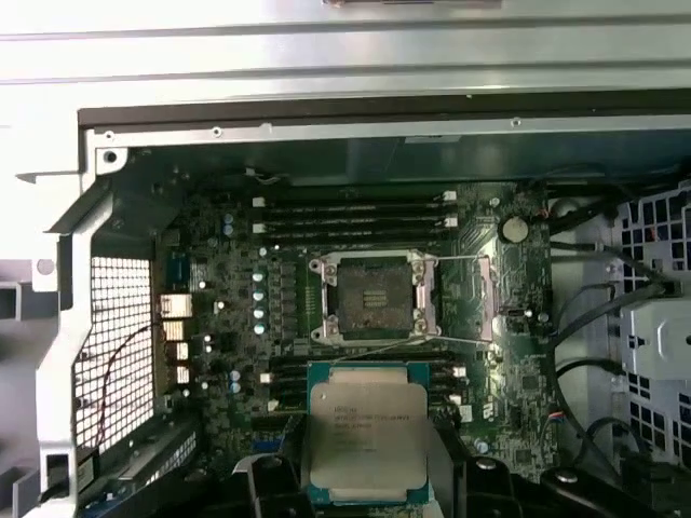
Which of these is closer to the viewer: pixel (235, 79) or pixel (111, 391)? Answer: pixel (111, 391)
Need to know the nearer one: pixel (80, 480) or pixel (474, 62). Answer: pixel (80, 480)
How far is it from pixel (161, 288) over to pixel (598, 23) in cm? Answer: around 42.4 centimeters
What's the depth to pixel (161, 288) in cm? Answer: around 32.0 centimeters
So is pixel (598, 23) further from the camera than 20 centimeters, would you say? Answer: yep
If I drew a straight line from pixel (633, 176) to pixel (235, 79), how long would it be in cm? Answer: around 33.9 centimeters
